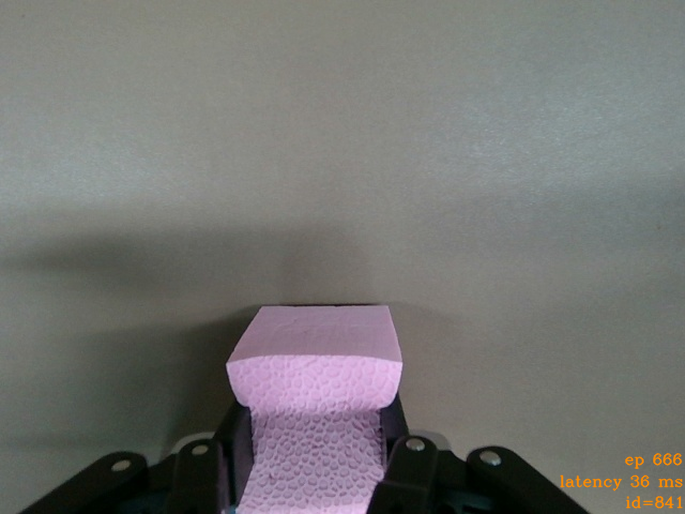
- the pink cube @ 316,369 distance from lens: 13.0 centimeters
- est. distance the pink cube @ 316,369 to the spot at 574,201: 15.1 centimeters
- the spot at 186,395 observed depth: 21.7 centimeters
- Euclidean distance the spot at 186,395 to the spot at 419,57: 20.5 centimeters
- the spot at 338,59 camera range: 19.2 centimeters
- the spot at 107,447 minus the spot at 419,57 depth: 3.1 centimeters
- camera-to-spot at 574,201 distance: 19.8 centimeters
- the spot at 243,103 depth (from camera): 19.6 centimeters
